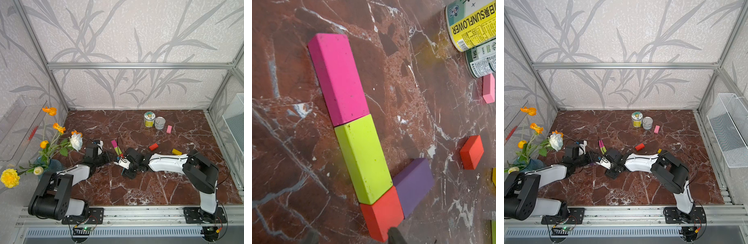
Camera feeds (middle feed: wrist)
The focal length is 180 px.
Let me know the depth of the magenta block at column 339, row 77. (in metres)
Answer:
0.129
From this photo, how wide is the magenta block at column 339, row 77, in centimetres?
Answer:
3.1
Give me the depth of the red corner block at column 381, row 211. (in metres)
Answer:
0.140
